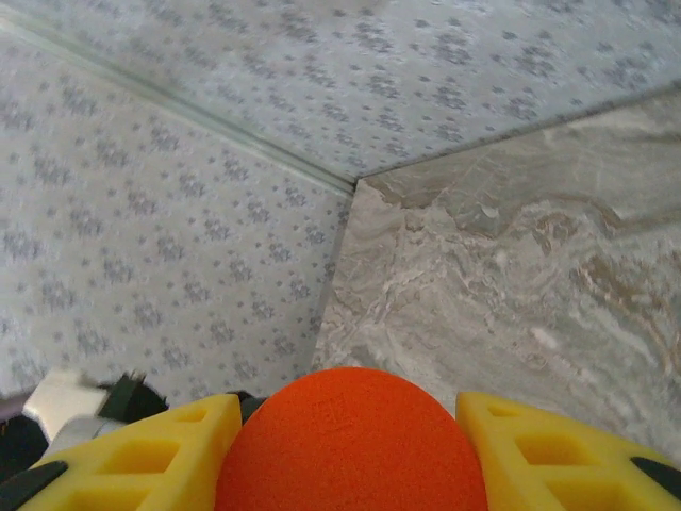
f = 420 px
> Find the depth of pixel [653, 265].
Somewhere near 14.6 inches.
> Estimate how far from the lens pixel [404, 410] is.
It's roughly 3.1 inches from the lens.
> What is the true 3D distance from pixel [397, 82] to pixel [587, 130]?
9.0 inches or so.
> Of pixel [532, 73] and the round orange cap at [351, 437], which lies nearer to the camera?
Pretty sure it's the round orange cap at [351, 437].
